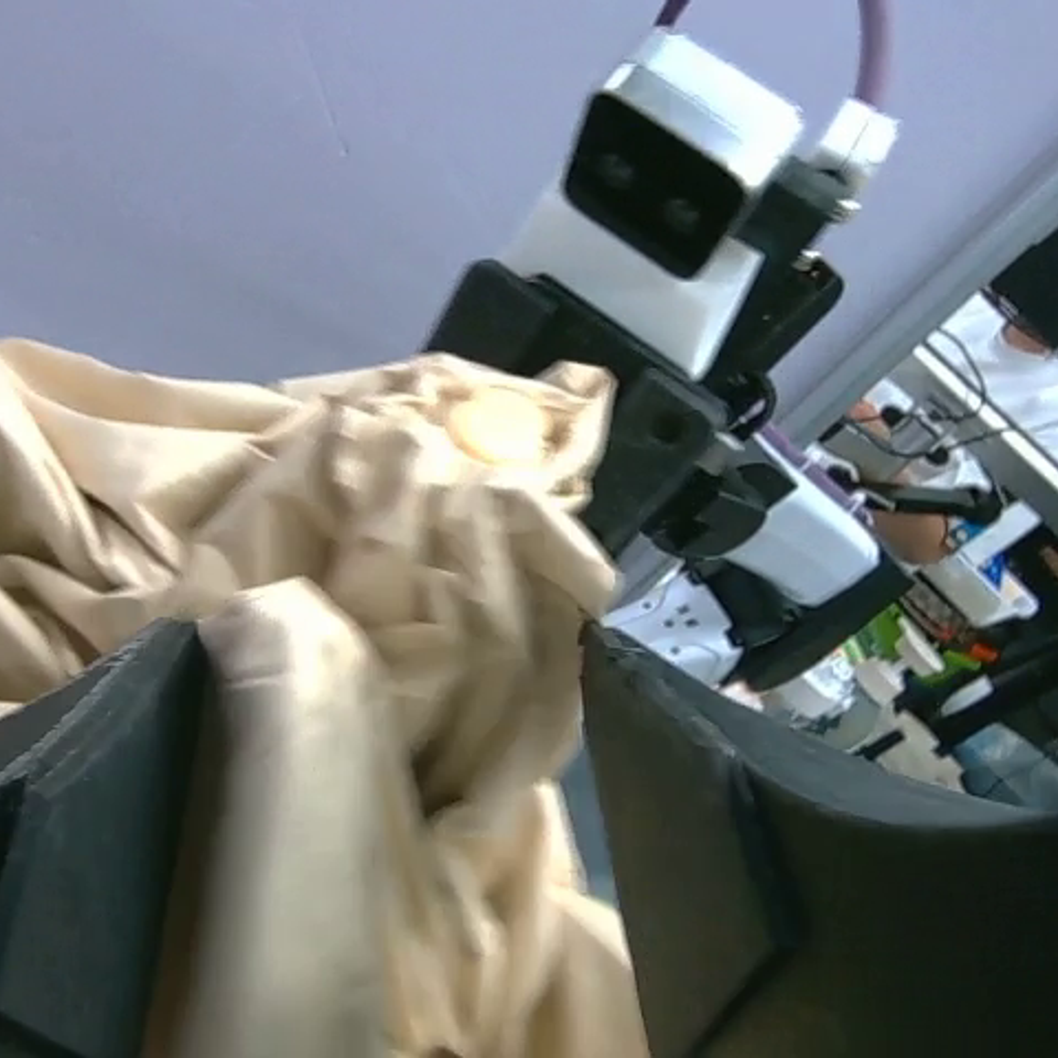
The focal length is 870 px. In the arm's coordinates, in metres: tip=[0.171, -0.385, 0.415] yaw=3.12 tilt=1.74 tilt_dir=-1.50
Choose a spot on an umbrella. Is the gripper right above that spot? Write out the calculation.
Umbrella: pixel (256, 508)
Spot straight below the gripper: (392, 639)
Offset right in the picture ≈ -0.030 m
Offset up in the picture ≈ 0.007 m
Picture right, in the arm's axes = (cos(yaw), sin(yaw)) = (cos(3.12), sin(3.12)) = (-1.000, 0.022)
Picture up, in the arm's axes = (-sin(yaw), cos(yaw)) = (-0.022, -1.000)
Move = offset right · picture right + offset up · picture up = -0.030 · (-1.000, 0.022) + 0.007 · (-0.022, -1.000) = (0.030, -0.008) m
New position = tip + move = (0.171, -0.385) + (0.030, -0.008) = (0.201, -0.393) m
Length of the move = √(0.030² + (-0.008)²) = 0.031 m
Lined up (within 0.02 m)? 0.031 ≥ 0.02, so no
